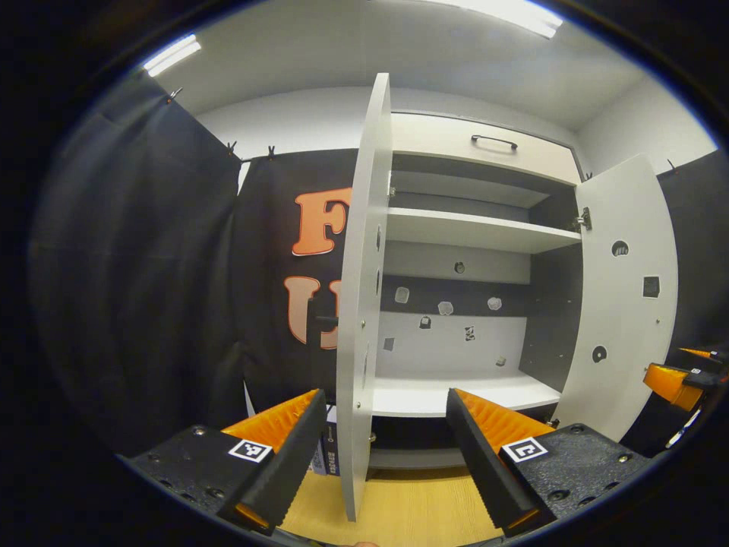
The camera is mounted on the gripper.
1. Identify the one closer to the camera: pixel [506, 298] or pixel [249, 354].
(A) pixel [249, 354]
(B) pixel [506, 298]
(B) pixel [506, 298]
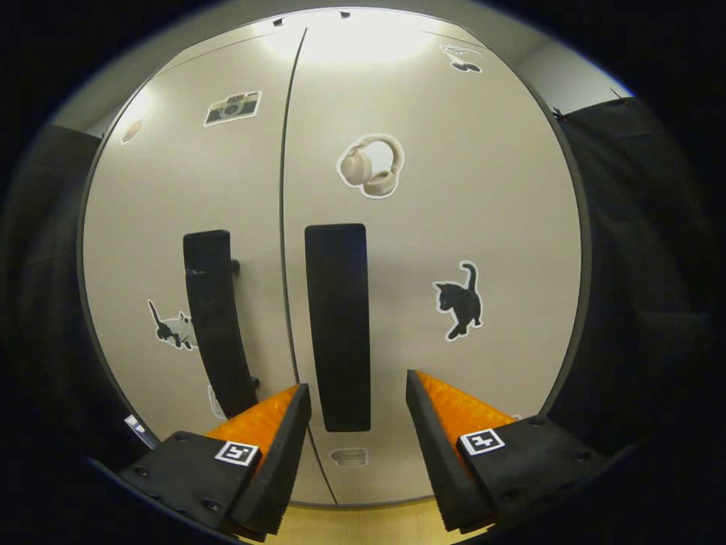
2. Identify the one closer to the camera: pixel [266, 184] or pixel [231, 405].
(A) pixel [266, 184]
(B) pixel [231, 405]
(B) pixel [231, 405]
